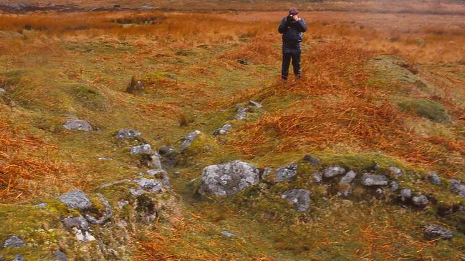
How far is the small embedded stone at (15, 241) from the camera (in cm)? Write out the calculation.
Endpoints: (2, 245), (26, 244)
Actual span ~ 19.8 cm
Span in the image = sqrt((26 - 2)**2 + (245 - 244)**2) = 24 px
Focal length ~ 370 px
Distance = focal length * actual span / span in the image = 370 * 19.8 / 24 = 305.2 cm
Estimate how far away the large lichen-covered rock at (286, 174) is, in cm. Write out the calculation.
Endpoints: (274, 176), (297, 170)
Actual span ~ 35.1 cm
Span in the image = sqrt((297 - 274)**2 + (176 - 170)**2) = 24 px
Distance = focal length * actual span / span in the image = 370 * 35.1 / 24 = 541.1 cm
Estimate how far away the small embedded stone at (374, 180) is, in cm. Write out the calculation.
Endpoints: (360, 180), (388, 180)
Actual span ~ 39.7 cm
Span in the image = 388 - 360 = 28 px
Distance = focal length * actual span / span in the image = 370 * 39.7 / 28 = 524.6 cm
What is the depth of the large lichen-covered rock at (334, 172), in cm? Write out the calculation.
Endpoints: (322, 173), (345, 169)
Actual span ~ 34.1 cm
Span in the image = sqrt((345 - 322)**2 + (173 - 169)**2) = 23 px
Distance = focal length * actual span / span in the image = 370 * 34.1 / 23 = 548.6 cm
